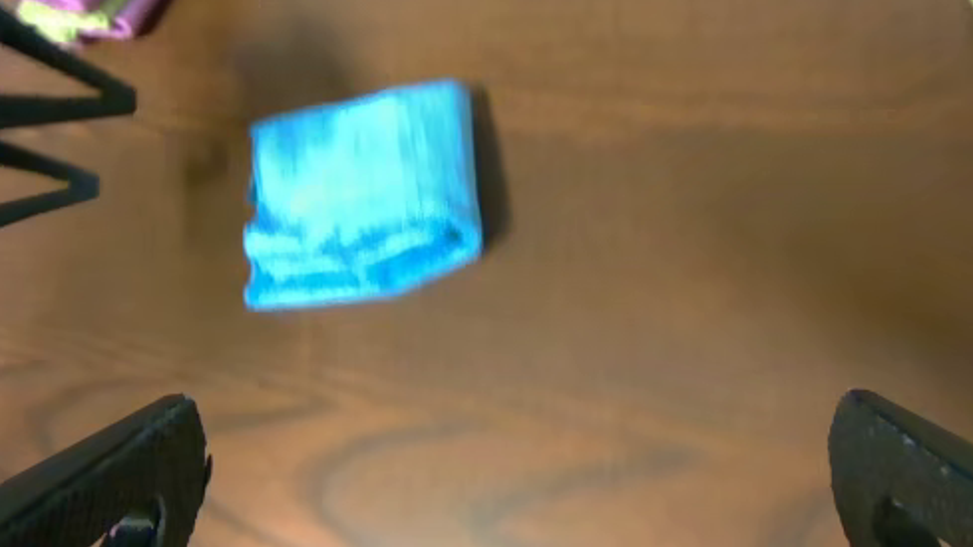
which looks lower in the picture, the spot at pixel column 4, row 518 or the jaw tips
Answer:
The spot at pixel column 4, row 518
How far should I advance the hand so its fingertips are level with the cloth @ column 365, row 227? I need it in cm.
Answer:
Approximately 25.5 centimeters
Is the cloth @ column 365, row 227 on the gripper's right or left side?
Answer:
Left
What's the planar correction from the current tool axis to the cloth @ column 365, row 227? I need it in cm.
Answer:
Left by 8.2 centimeters and down by 9.2 centimeters
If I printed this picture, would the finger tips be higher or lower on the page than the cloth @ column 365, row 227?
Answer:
Lower
